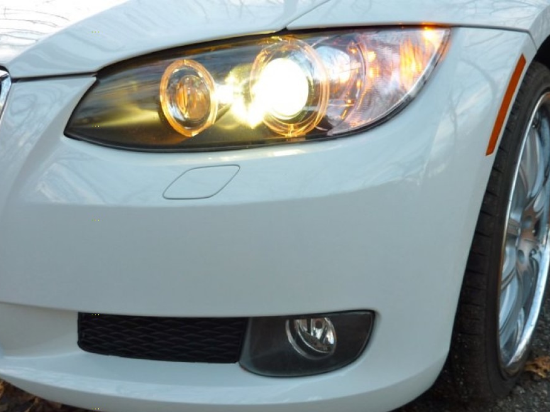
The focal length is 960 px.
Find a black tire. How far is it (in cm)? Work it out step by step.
Pixel: (489, 242)
Edge pixels: (468, 397), (543, 65)
Span in pixels = √((543 - 468)² + (397 - 65)²) = 340 px
True span ≈ 56.8 cm
Depth = focal length · true span / span in pixels = 960 · 56.8 / 340 = 160.4 cm
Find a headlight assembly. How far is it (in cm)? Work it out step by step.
Pixel: (258, 88)
Edge pixels: (70, 119), (439, 58)
Span in pixels = √((439 - 70)² + (119 - 58)²) = 374 px
True span ≈ 56.4 cm
Depth = focal length · true span / span in pixels = 960 · 56.4 / 374 = 144.8 cm
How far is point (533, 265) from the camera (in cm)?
203.9
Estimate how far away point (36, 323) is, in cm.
155.6
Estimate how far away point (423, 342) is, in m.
1.489
